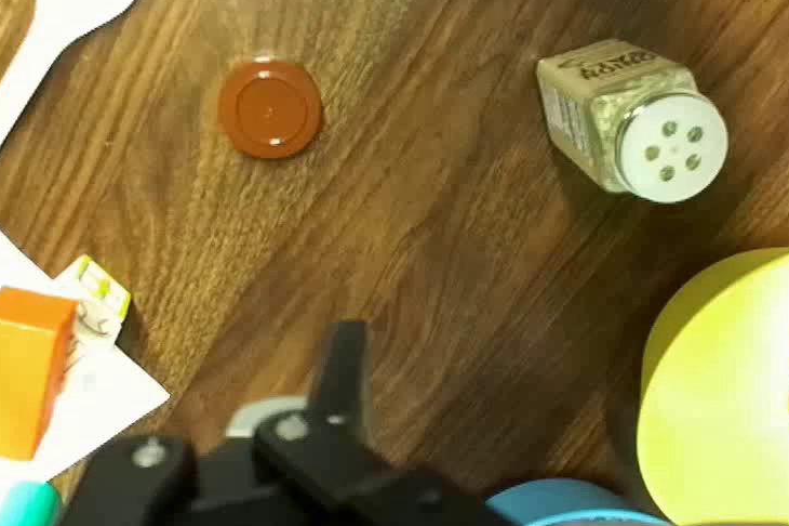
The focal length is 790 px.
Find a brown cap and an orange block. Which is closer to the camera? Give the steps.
Brown cap: at (268, 97), depth ≈ 34.7 cm
Orange block: at (23, 325), depth ≈ 28.8 cm
Compare the depths: 28.8 < 34.7
Closer to the camera: orange block
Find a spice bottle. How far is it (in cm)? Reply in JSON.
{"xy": [633, 122], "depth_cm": 27.8}
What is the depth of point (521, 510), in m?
0.423
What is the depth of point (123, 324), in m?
0.388
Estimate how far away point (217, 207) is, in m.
0.372
